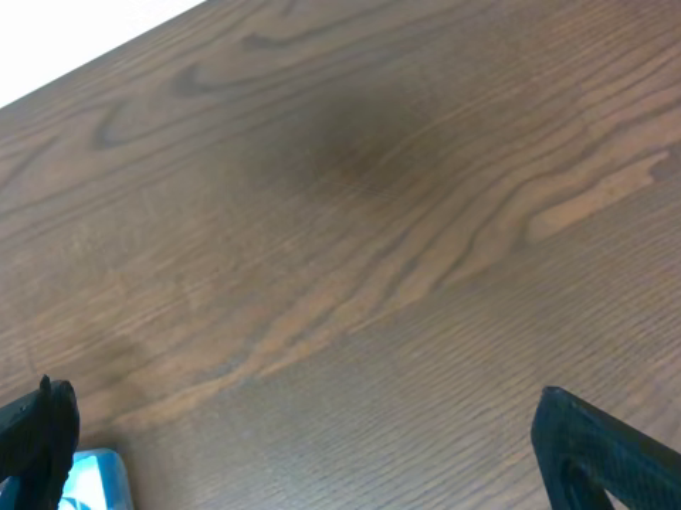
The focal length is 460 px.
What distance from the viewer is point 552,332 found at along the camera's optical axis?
1.073 ft

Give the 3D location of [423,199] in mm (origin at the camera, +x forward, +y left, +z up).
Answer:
(362, -63, 43)

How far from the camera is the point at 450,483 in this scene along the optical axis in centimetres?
30.7

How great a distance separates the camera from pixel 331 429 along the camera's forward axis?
322 millimetres

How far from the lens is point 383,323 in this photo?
33.9 centimetres

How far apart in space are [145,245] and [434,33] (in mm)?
307

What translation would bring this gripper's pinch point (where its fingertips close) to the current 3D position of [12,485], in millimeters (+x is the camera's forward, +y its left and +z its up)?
(-17, 51, -7)

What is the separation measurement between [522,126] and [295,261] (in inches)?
8.14

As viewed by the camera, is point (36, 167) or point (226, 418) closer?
point (226, 418)

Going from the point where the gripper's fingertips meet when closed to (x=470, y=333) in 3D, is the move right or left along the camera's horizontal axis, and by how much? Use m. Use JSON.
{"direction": "right", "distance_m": 0.098}

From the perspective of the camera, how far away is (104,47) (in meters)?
0.419

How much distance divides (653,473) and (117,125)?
45.0 cm

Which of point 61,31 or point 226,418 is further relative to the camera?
point 61,31

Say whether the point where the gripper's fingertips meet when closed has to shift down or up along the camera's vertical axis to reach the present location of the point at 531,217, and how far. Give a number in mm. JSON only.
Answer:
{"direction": "up", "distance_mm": 62}

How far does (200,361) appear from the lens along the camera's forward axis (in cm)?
34.4

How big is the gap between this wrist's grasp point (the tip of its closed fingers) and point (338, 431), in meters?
0.244

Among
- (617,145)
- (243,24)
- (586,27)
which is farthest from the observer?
(243,24)

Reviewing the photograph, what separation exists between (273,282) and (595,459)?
29.1cm

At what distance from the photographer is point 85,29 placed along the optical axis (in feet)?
1.278

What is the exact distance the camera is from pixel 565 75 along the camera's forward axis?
0.379 meters

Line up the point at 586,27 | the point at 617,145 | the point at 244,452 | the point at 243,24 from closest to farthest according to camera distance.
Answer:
the point at 244,452, the point at 617,145, the point at 586,27, the point at 243,24

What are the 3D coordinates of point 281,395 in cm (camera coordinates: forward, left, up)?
(33.2, 4.3, -10.2)

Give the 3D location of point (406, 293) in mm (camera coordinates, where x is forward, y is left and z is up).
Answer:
(343, -48, -29)

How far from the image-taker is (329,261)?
1.165 feet

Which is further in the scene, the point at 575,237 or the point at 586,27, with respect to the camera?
the point at 586,27

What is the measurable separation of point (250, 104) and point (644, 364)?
357 mm

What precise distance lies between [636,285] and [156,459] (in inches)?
14.23
